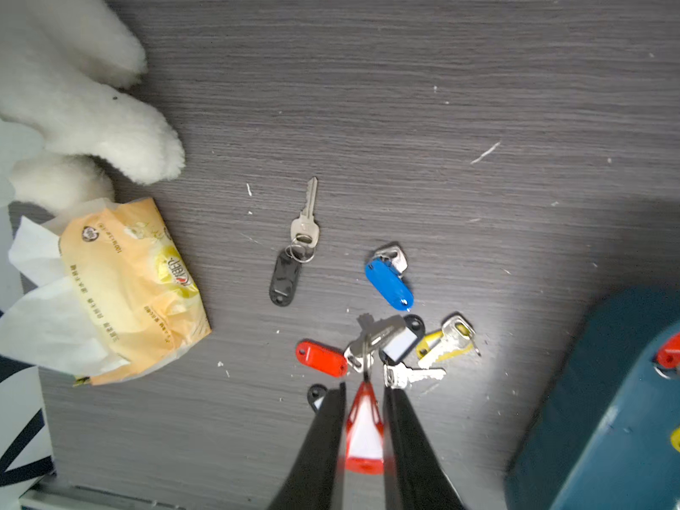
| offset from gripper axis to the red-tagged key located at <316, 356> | 4 centimetres to the left, 11 centimetres down |
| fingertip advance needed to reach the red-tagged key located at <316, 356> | 12 centimetres |
